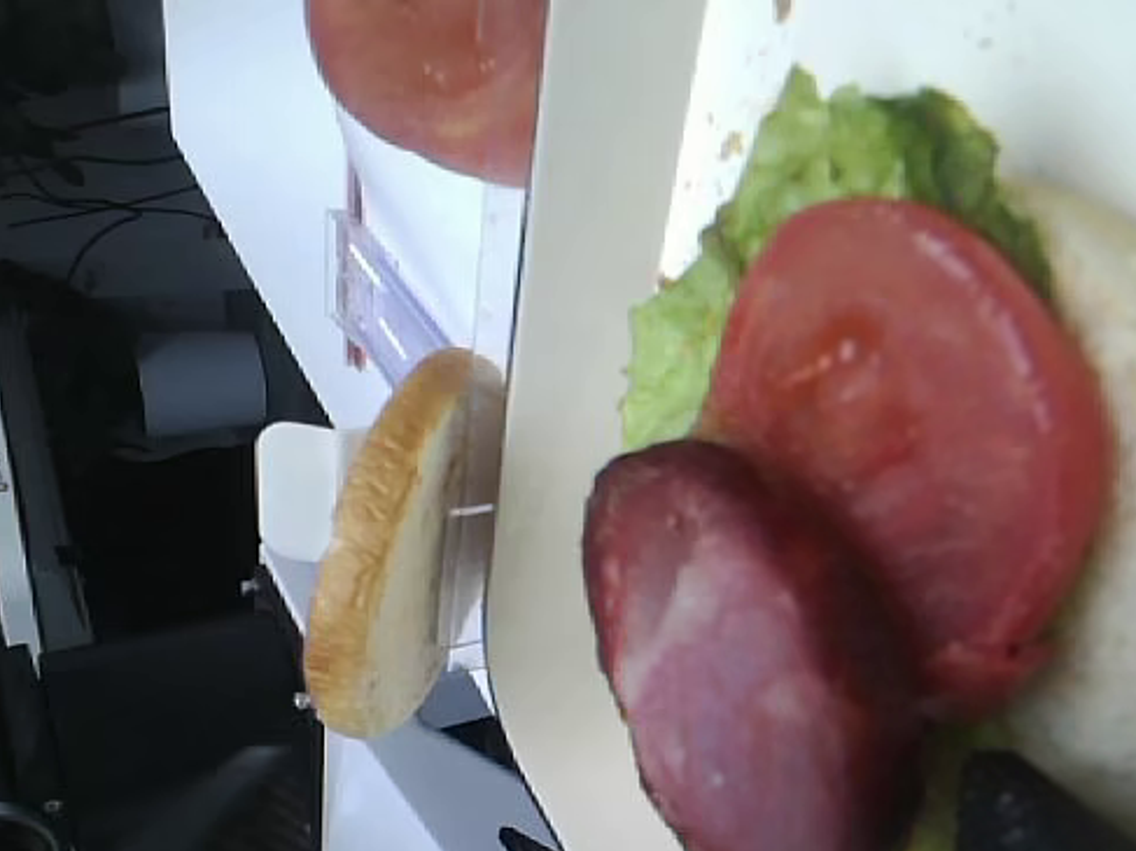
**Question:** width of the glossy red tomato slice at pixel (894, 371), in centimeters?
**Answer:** 3.1 cm or so.

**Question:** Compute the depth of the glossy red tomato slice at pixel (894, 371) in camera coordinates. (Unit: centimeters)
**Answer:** I'd say 11.9 cm.

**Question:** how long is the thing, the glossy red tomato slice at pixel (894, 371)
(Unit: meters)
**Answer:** It's 0.049 m long.

